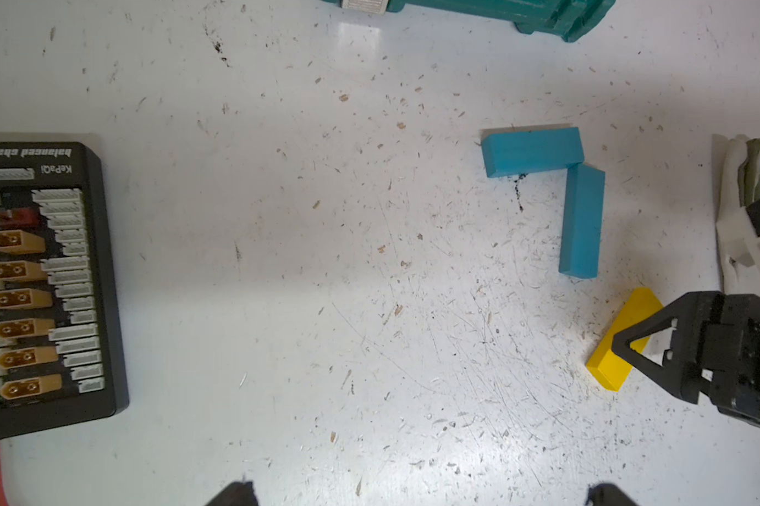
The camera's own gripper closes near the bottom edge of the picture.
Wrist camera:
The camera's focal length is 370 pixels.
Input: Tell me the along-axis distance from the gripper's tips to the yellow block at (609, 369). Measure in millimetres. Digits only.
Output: 194
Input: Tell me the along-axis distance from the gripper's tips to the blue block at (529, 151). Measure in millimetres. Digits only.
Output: 258
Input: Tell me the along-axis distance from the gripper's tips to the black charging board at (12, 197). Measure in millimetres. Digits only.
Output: 135
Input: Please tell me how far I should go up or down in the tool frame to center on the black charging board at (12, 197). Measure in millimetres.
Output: up by 42
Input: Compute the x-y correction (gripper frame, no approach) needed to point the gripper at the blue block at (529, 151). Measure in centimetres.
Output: right by 8.8, then up by 4.8
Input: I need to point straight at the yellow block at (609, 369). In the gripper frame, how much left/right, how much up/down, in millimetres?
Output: right by 161, then down by 111
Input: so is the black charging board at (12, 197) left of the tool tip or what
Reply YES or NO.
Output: YES
